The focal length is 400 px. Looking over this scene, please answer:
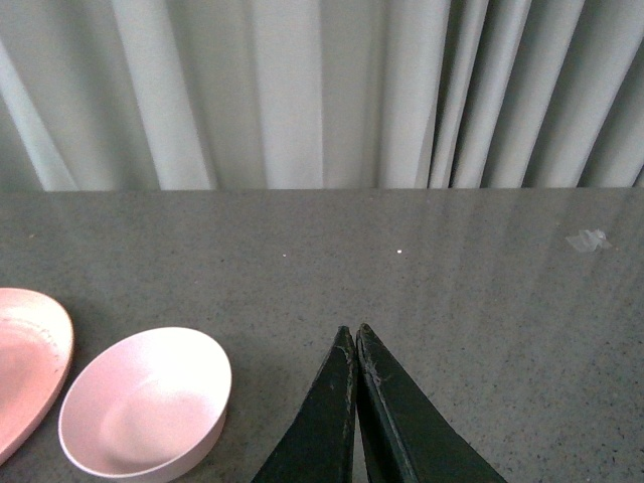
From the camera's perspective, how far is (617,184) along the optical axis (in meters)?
0.634

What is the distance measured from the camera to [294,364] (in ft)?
1.176

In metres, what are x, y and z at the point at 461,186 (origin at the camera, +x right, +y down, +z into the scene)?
(0.220, -0.095, 0.634)

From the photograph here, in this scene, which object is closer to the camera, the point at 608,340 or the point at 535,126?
the point at 608,340

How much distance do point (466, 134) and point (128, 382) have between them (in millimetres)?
526

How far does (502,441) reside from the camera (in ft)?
0.995

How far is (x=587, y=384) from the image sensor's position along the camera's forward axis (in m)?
0.345

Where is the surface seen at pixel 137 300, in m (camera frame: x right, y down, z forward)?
(-0.199, 0.058, 0.429)

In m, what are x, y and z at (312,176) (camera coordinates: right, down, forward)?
(-0.016, -0.109, 0.626)

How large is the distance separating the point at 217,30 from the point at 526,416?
553 millimetres

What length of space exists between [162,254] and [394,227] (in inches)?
11.91

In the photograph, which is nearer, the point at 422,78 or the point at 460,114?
the point at 422,78

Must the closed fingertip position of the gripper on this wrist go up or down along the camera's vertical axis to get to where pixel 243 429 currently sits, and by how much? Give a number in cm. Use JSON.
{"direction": "down", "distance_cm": 11.9}

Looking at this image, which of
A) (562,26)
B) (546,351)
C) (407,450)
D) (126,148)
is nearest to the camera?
(407,450)

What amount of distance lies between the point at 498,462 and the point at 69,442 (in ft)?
0.991

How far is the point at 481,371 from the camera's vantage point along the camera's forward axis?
1.165ft

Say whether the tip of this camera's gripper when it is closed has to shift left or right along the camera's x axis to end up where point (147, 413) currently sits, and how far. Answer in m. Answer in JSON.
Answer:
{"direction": "left", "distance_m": 0.148}

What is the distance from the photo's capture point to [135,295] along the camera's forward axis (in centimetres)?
43.5

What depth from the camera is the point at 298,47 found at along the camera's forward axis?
51.0 cm

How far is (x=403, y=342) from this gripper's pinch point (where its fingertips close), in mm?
297

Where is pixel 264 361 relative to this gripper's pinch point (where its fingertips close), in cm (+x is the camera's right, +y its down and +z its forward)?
(-6.0, 8.2, 26.1)

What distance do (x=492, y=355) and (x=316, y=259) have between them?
0.220 metres

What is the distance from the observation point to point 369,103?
57.0cm

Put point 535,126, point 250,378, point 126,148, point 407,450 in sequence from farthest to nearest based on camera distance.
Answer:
point 126,148, point 535,126, point 250,378, point 407,450

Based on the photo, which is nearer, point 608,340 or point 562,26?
point 608,340

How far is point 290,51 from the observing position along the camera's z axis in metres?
0.514

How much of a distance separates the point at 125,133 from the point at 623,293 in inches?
27.55
